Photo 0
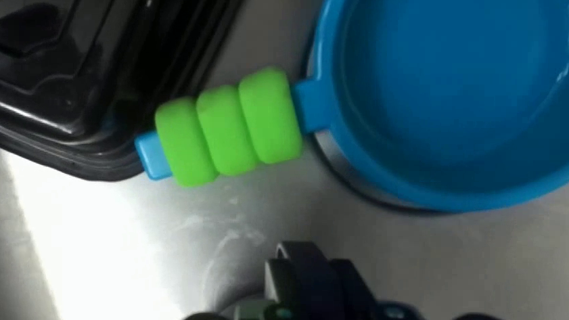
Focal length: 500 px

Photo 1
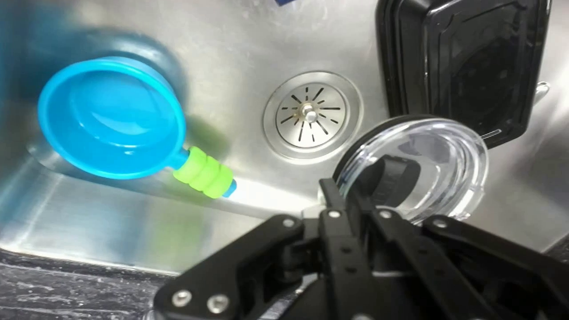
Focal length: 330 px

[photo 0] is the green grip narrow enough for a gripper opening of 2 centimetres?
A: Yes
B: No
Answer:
B
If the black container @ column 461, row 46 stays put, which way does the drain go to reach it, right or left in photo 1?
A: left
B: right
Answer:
B
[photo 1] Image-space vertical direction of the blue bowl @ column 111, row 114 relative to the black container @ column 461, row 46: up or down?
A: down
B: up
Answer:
A
